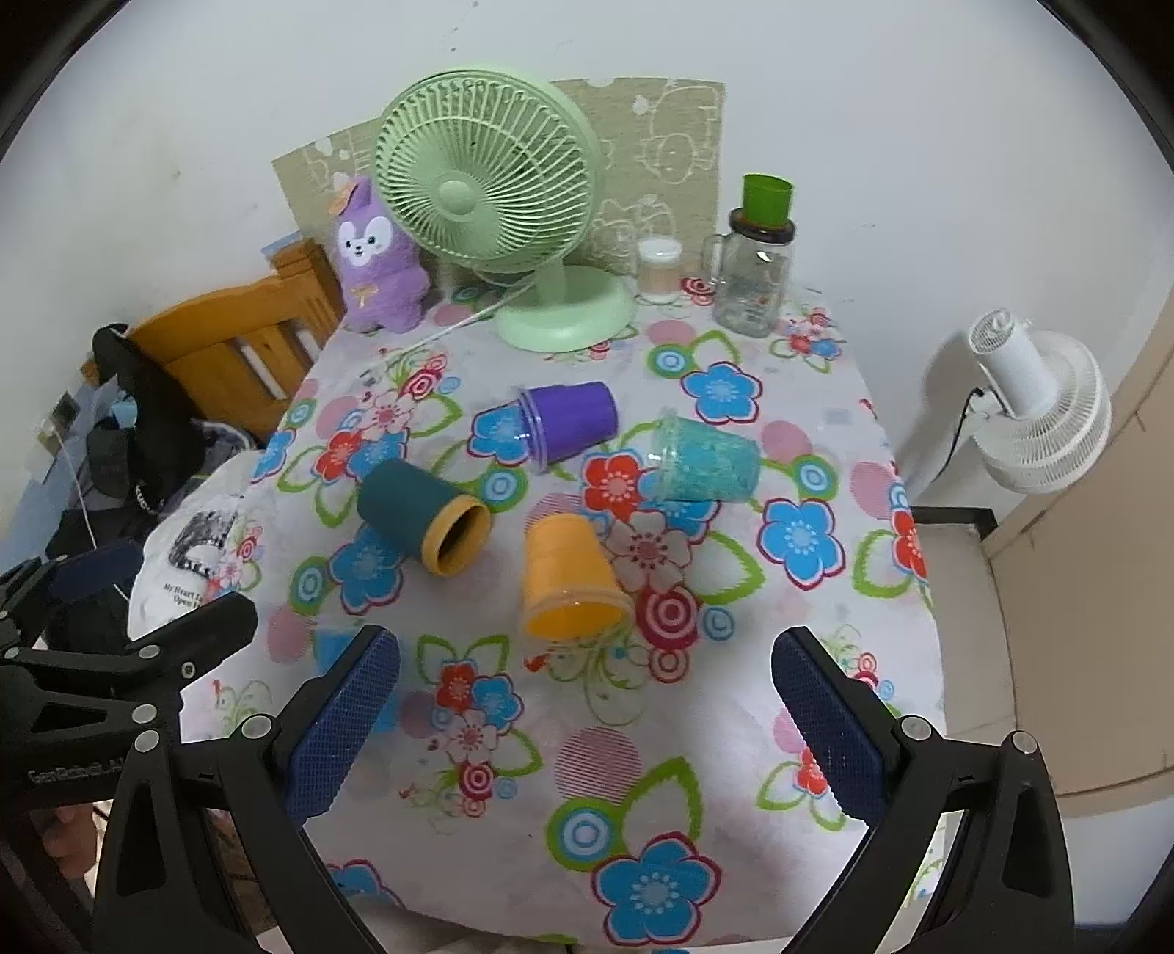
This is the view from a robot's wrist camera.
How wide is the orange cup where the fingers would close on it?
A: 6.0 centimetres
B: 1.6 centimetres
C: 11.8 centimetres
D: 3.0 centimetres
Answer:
A
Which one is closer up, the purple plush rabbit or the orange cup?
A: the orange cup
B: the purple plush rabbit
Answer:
A
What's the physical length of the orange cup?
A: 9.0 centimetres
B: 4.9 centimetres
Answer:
A
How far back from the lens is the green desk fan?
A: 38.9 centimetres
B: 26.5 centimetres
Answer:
B
